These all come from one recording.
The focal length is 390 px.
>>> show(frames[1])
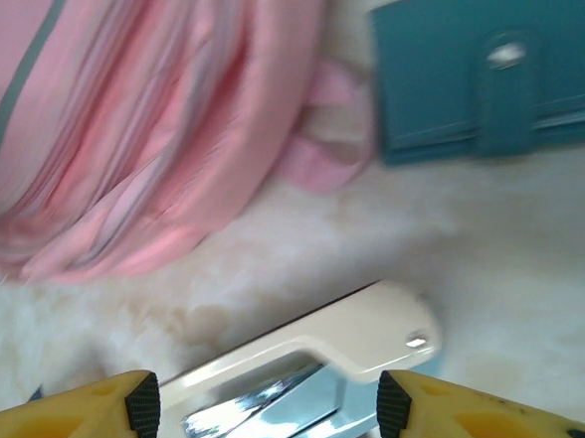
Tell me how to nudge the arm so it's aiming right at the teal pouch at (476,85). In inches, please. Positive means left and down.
[-3.6, -2.4]
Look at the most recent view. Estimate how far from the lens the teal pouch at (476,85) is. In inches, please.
6.6
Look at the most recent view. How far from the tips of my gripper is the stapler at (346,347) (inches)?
2.8
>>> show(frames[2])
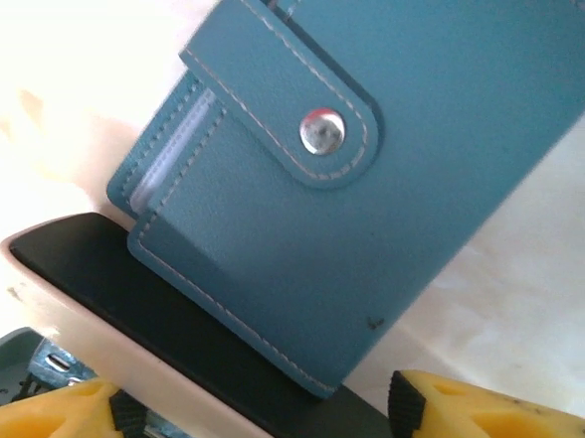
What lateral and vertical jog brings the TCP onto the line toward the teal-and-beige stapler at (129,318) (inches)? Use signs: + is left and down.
[1.1, -1.0]
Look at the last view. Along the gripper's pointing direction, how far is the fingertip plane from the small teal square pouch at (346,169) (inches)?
0.5
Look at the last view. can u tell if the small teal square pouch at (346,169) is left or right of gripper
right
